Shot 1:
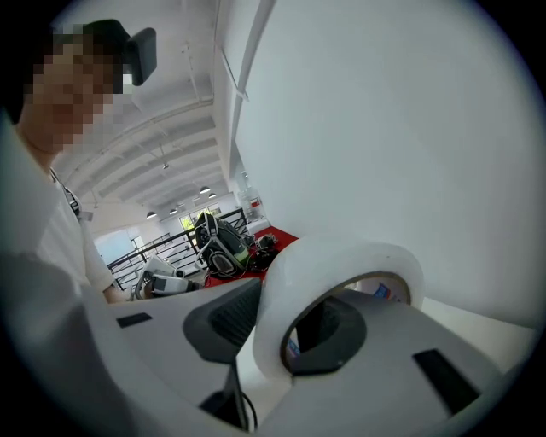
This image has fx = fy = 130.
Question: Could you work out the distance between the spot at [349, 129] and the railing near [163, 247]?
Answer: about 584 centimeters

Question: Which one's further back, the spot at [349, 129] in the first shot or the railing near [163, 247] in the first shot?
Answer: the railing near [163, 247] in the first shot

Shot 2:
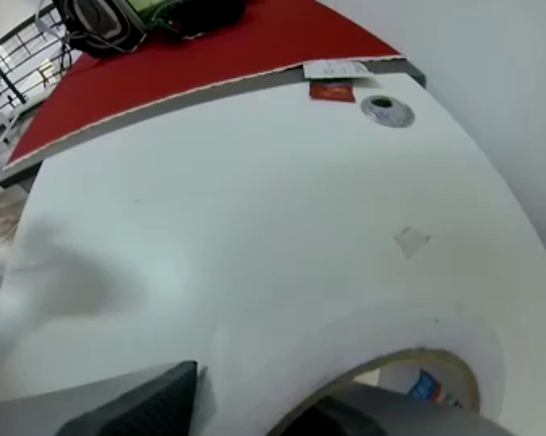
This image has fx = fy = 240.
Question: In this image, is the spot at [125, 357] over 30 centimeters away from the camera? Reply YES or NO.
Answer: NO

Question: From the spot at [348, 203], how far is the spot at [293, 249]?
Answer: about 7 centimeters

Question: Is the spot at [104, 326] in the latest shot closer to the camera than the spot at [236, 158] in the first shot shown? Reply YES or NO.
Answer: YES

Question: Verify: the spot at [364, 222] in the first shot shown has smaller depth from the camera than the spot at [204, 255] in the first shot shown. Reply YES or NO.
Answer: YES

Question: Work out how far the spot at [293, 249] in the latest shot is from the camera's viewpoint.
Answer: about 20 centimeters

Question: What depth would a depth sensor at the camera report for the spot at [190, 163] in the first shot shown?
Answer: about 448 centimeters

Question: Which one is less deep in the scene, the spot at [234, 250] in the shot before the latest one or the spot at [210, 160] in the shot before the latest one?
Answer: the spot at [234, 250] in the shot before the latest one

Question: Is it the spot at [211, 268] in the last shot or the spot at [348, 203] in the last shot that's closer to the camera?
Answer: the spot at [211, 268] in the last shot

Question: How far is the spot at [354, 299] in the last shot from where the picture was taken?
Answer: about 18 centimeters

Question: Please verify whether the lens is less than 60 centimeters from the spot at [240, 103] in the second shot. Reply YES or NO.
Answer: YES

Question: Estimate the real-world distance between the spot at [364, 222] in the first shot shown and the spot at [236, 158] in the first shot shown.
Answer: about 330 centimeters

